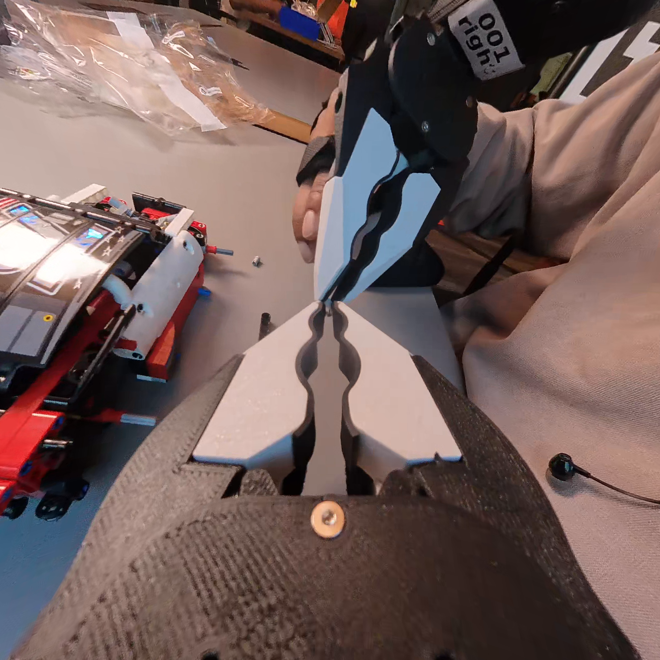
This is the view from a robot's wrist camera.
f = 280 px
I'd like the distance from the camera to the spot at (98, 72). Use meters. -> 0.337 meters.
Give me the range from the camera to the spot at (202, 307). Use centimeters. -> 21.9 centimeters.
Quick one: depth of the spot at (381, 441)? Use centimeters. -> 6.8 centimeters.
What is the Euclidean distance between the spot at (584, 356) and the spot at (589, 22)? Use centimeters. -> 16.7 centimeters.
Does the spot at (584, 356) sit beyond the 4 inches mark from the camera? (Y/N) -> Y.
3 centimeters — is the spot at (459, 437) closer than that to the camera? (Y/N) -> N.
